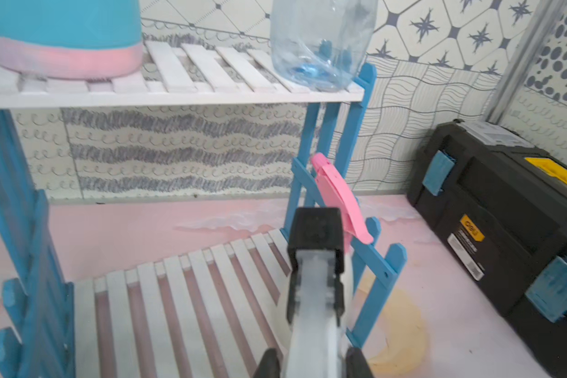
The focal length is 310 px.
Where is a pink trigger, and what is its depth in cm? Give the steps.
Location: (338, 196)
Endpoints: (317, 153), (358, 240)
Span in pixels = √((358 - 317)² + (240 - 153)²) = 96 px
Actual span ≈ 8.7 cm
Depth = focal length · actual span / span in pixels = 310 · 8.7 / 96 = 28.1 cm
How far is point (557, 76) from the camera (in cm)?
59.3
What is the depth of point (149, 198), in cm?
54.7
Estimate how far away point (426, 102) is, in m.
0.632
